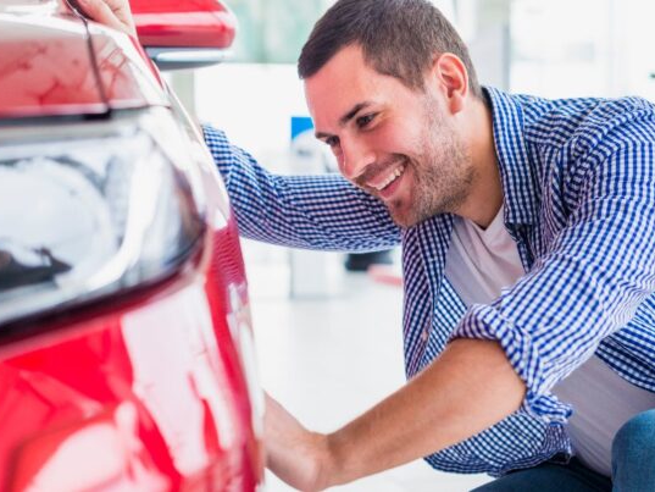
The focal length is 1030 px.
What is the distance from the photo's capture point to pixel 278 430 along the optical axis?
1057 mm

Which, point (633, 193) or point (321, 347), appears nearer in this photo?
point (633, 193)

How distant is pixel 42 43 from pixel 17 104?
0.23ft

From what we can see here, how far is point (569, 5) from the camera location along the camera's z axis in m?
8.30

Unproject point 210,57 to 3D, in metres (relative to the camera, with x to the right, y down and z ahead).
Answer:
(-0.14, -0.23, 1.25)

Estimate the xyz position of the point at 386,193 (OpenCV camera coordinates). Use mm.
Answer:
(87, -78, 1526)

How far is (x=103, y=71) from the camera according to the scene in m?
0.63

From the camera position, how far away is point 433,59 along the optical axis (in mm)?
1559

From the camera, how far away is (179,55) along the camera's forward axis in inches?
48.2

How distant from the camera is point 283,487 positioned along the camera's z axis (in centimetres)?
249

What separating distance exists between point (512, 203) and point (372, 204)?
1.07ft

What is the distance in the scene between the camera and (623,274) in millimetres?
1153

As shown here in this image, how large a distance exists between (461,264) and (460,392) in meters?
0.58

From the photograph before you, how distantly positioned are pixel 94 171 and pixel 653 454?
887mm

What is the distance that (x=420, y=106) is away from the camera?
1519mm

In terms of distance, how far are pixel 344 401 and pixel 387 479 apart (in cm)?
83

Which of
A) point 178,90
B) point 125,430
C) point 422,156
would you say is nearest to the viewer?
point 125,430

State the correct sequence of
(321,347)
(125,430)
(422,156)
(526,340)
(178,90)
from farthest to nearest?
(178,90)
(321,347)
(422,156)
(526,340)
(125,430)

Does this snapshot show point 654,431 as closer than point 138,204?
No

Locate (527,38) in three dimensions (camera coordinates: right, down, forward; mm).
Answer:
(1633, -1694, 8436)

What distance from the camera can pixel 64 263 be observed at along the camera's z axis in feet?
1.82

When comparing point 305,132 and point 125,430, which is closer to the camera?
point 125,430

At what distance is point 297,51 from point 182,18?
26.9 feet
